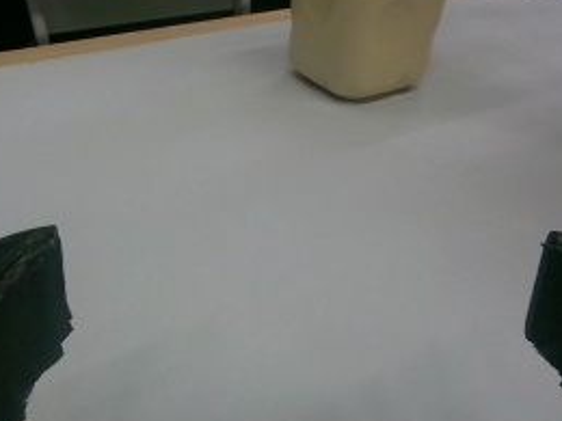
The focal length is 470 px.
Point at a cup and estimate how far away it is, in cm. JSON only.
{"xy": [364, 24], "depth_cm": 28.6}
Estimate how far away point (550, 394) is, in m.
0.16
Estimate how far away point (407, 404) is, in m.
0.15
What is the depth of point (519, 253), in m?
0.21
